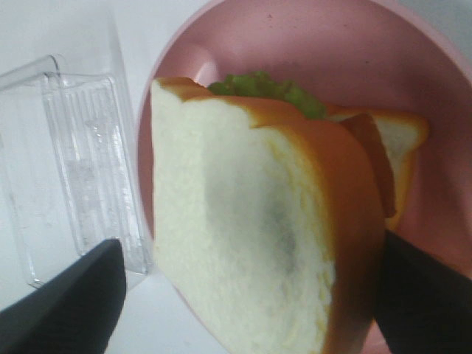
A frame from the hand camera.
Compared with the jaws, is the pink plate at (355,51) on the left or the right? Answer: right
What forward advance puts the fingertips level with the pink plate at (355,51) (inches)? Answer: 2.8 inches
